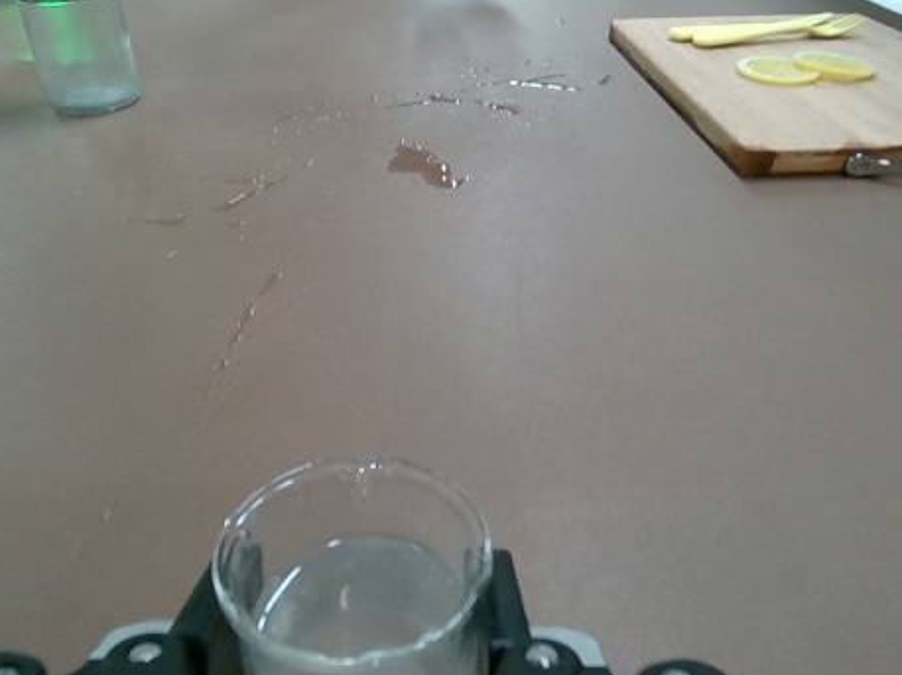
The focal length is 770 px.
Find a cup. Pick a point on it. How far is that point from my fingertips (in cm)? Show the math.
Where the fingertips would meet: at (367, 592), depth ≈ 16.4 cm
Cup: at (355, 565), depth ≈ 15.5 cm
Ahead = object depth - fingertip depth = 15.5 - 16.4 = -0.9 cm
Right of the fingertips ≈ -0.2 cm
Down from the fingertips ≈ -0.9 cm
Total distance = √(ahead² + right² + down²) = √((-0.9)² + (-0.2)² + (-0.9)²) = 1.3 cm
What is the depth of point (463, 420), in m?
0.284
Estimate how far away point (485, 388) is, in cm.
29.7
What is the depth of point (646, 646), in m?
0.205
